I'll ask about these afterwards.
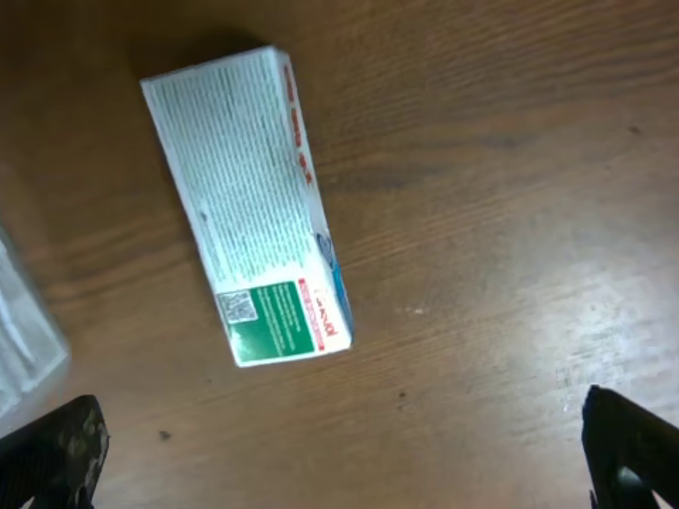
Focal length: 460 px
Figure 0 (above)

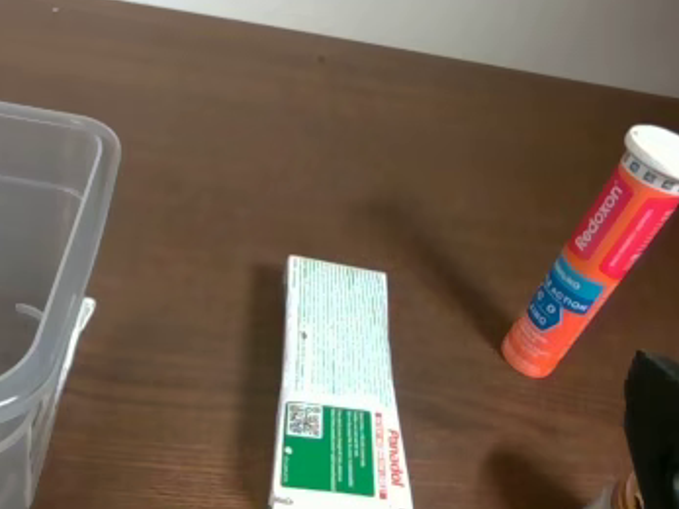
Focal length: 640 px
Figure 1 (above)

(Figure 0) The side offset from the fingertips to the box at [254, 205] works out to 2.8 cm to the left.
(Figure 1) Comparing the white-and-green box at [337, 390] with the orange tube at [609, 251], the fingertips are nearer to the white-and-green box.
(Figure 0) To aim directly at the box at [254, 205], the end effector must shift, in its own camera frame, up.
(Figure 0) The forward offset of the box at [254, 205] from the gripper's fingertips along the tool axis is 9.3 cm.
